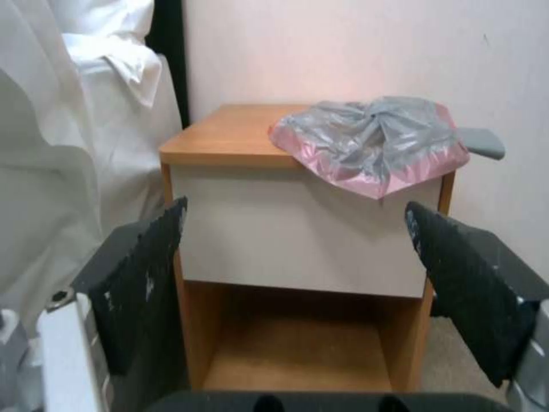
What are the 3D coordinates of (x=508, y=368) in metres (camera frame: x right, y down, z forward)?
(0.058, 0.031, 0.070)

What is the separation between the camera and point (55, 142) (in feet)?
0.69

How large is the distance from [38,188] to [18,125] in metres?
0.05

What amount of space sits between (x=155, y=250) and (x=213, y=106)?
2.056 feet

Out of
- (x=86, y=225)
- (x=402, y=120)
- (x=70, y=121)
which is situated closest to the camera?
(x=70, y=121)

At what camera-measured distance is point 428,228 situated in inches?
3.84

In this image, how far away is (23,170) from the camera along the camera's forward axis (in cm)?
20.8

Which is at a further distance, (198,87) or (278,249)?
(198,87)

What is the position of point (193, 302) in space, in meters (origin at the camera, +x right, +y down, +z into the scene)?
(-0.142, 0.126, 0.481)

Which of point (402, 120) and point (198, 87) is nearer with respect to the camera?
point (402, 120)

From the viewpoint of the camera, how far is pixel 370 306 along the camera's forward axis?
0.69 meters

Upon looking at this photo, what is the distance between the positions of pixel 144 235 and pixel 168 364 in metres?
0.53

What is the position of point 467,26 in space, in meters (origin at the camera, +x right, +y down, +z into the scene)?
(0.386, -0.269, 0.564)

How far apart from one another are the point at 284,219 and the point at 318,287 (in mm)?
96

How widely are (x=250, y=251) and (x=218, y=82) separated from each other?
38.3 centimetres

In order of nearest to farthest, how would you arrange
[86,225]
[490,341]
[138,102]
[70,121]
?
[490,341], [70,121], [86,225], [138,102]

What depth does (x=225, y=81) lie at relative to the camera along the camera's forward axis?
2.175 ft

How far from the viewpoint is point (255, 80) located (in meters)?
0.65

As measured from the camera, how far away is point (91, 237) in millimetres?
273

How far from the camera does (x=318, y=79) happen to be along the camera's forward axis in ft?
2.08

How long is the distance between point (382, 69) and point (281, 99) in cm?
22.7

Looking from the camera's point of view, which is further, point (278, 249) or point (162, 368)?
point (162, 368)

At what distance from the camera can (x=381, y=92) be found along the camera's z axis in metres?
0.62
